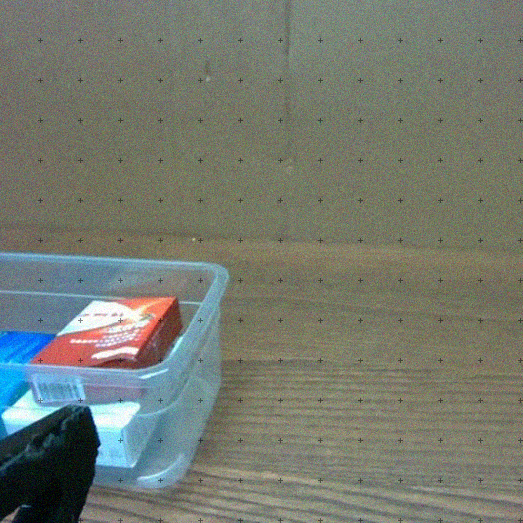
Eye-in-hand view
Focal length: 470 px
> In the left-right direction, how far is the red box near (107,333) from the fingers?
5.5 in to the left
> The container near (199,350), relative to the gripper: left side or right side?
Left
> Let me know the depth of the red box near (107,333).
12.4 in
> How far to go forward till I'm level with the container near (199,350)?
6.6 in
